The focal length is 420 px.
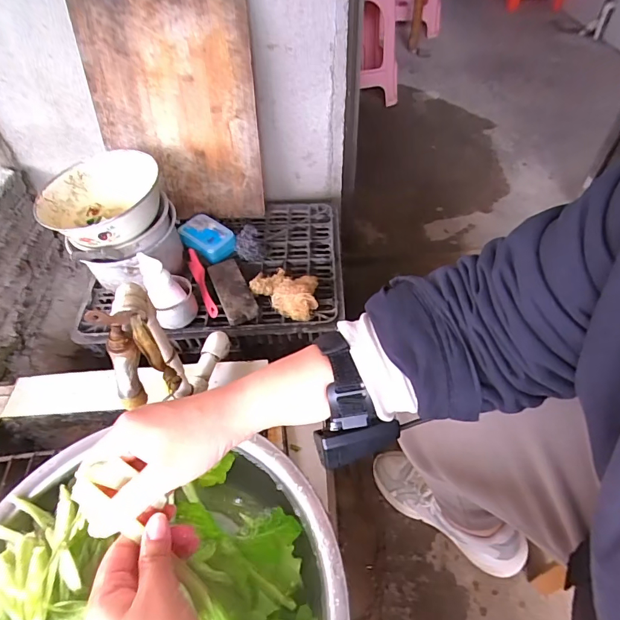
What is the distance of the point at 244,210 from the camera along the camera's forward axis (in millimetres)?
925

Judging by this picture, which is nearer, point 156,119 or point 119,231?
point 119,231

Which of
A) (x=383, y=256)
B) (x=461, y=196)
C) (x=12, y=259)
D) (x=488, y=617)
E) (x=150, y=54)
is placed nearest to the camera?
(x=488, y=617)

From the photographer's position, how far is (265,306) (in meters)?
0.764

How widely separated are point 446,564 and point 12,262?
1042mm

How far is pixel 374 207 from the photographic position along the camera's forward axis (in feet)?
4.725

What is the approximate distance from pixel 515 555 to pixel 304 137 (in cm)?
89.9

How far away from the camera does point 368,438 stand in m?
0.345

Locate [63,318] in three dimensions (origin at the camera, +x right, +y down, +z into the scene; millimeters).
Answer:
(-618, 22, 1039)

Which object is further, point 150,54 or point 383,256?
point 383,256

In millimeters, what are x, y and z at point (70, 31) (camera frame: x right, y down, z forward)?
(-415, -483, 719)

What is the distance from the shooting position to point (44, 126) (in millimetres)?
873

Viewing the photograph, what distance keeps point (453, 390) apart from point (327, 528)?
19.7 cm

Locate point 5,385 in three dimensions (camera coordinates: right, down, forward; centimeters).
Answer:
(-50.9, 12.5, 69.4)

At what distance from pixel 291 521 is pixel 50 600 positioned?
0.226 meters

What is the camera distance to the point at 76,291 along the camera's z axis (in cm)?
108.9

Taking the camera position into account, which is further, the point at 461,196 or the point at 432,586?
the point at 461,196

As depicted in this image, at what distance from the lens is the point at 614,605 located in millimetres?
189

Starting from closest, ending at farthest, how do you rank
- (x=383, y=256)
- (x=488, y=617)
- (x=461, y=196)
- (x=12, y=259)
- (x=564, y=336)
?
(x=564, y=336), (x=488, y=617), (x=12, y=259), (x=383, y=256), (x=461, y=196)

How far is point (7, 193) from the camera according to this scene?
34.48 inches

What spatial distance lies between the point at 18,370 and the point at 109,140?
0.528 metres

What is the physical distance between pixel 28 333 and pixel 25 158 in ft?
1.283

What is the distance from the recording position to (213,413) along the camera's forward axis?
0.958ft
